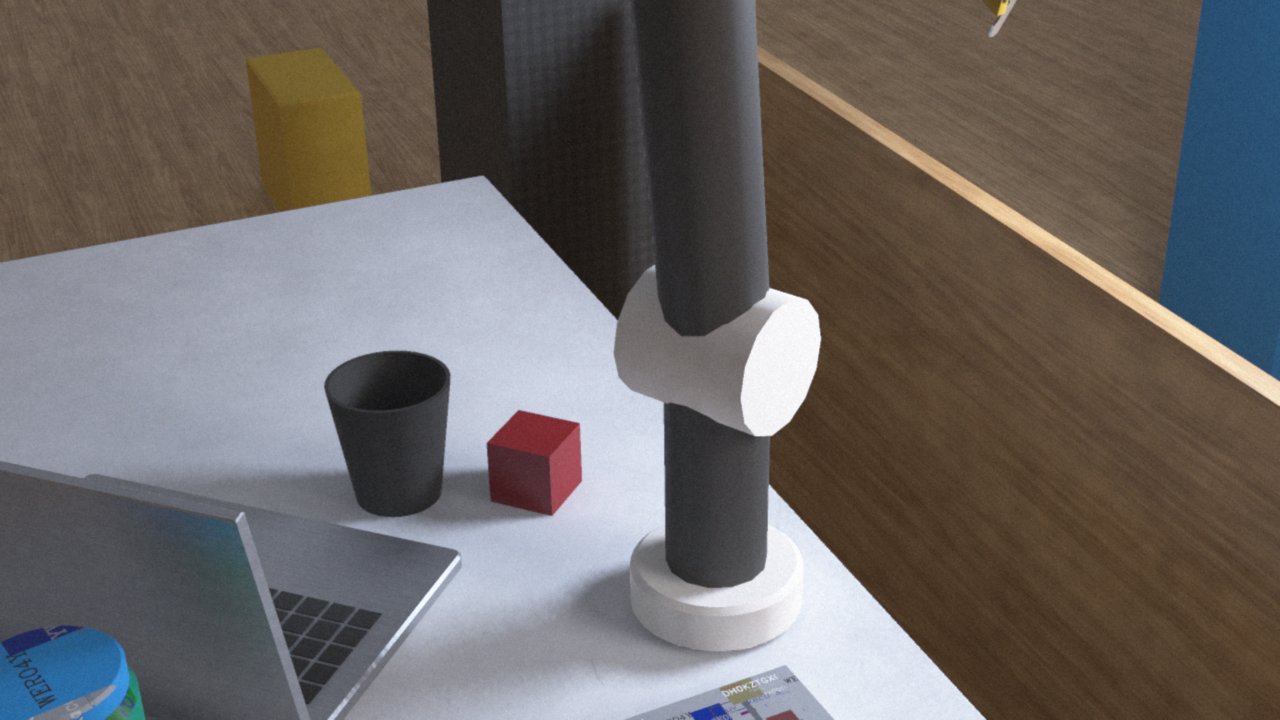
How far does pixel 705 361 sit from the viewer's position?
3.248 feet

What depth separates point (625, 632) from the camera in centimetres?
110.0

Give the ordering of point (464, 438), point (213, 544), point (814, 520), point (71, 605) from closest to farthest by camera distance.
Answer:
point (213, 544) < point (71, 605) < point (464, 438) < point (814, 520)

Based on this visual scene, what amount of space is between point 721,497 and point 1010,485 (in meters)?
0.369

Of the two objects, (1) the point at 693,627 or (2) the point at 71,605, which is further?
(1) the point at 693,627

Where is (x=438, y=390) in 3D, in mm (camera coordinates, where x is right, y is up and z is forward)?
(-143, -22, 1227)

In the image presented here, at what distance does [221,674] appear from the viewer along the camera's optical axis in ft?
3.201

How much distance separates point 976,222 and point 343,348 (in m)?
0.527

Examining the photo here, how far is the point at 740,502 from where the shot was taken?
1054 mm

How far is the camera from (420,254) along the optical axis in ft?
5.229

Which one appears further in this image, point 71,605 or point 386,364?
point 386,364

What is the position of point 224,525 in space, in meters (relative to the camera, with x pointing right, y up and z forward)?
(-0.212, -0.085, 0.883)

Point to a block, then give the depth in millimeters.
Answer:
(534, 462), 1200 millimeters

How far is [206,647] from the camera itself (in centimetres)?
96.3

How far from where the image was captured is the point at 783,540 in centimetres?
112.5

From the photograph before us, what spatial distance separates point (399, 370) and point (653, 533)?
23.5cm

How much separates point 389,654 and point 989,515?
52.7 centimetres

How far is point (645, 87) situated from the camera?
0.922m
